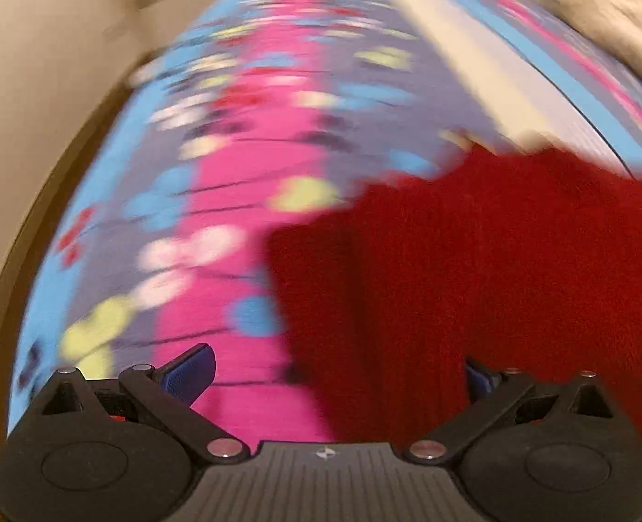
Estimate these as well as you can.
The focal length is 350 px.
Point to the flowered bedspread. (246, 141)
